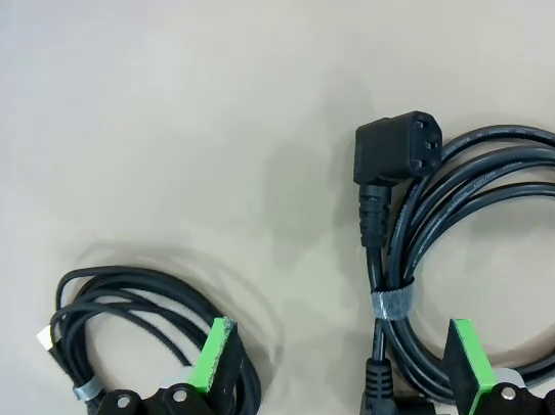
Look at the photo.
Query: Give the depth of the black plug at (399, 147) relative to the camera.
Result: 126 millimeters.
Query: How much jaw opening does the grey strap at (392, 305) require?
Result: 19 millimeters.
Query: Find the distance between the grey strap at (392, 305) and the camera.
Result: 156 millimeters.
